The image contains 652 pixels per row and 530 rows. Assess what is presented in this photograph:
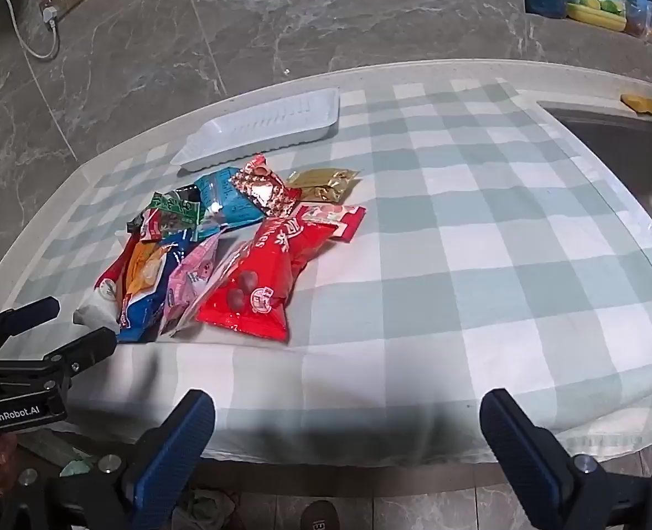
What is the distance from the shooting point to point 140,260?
336mm

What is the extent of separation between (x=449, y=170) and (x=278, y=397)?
0.30m

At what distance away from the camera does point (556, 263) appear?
0.23 m

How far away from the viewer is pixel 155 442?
0.07 m

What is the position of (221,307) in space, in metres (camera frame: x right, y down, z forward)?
(-0.081, 0.031, 0.251)

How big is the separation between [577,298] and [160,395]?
13.21 inches

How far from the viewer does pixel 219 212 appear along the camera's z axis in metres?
0.35

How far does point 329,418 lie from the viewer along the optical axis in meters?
0.20

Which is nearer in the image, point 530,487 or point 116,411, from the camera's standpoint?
point 530,487

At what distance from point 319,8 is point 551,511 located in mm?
690

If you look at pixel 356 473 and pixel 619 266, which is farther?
pixel 356 473

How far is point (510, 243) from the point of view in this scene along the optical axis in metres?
0.26

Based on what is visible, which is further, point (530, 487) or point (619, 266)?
point (619, 266)

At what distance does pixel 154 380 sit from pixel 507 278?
298 mm

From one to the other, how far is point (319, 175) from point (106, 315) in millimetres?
268

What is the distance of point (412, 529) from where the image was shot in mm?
693

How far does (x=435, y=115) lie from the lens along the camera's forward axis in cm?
47.5

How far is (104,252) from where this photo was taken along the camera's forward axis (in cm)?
43.2

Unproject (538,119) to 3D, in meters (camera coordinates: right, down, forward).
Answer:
(0.324, -0.236, 0.417)

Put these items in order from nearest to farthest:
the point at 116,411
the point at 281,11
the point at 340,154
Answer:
1. the point at 116,411
2. the point at 340,154
3. the point at 281,11

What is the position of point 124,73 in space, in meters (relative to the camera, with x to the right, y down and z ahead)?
(-0.447, -0.432, 0.563)

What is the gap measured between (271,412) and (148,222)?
269 millimetres

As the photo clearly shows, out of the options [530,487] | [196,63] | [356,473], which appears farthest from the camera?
[356,473]
